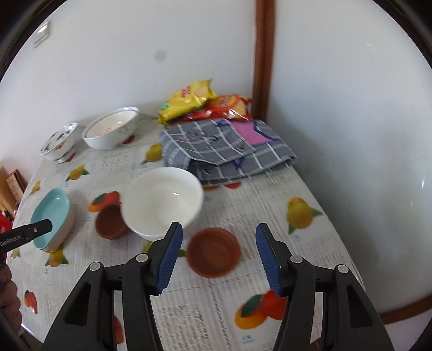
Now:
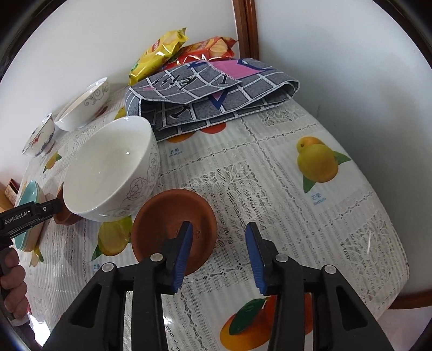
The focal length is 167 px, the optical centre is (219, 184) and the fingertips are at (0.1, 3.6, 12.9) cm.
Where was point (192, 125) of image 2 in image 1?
[219, 180]
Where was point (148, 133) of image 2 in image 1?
[198, 188]
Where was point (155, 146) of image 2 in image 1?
[202, 198]
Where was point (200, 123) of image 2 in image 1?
[224, 180]
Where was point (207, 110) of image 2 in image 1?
[229, 170]
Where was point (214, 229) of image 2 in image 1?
[238, 251]
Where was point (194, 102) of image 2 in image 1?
[222, 163]
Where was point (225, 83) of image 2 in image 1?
[243, 148]
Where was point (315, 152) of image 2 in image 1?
[298, 208]
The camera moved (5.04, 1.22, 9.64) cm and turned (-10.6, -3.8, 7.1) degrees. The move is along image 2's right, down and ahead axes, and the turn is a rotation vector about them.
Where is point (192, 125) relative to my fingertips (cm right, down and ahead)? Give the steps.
In image 1: (219, 180)
Lens distortion: small
Without the rotation = (219, 180) rotated by (10.6, 3.8, -7.1) degrees = (228, 148)
Shift in x = 228 − 192 = 36 px
Pixels from centre = 228 − 219 = 9 px
Depth = (focal length × move right − pixels from centre × move ahead) / shift = (167 × 5.04 − 9 × 9.64) / 36 = (841.68 − 86.76) / 36 = 754.92 / 36 = 21.0 cm
Right of the camera ≈ -3.6 cm
Down from the camera ≈ -7.8 cm
From the fingertips = (right, down, depth) − fingertips = (-3.6, -7.8, 21.0) − (0.1, 3.6, 12.9) = (-3.7, -11.4, 8.1) cm
Is that point where the fingertips would close? no
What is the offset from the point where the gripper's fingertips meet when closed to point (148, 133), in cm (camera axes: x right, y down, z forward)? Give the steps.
In image 1: (198, 188)
Lens distortion: too large to triangulate
Depth ≈ 13.8 cm
Right of the camera ≈ -6.5 cm
Down from the camera ≈ -4.7 cm
From the fingertips = (right, down, depth) − fingertips = (-6.5, -4.7, 13.8) − (0.1, 3.6, 12.9) = (-6.6, -8.3, 0.9) cm
Is that point where the fingertips would close? no
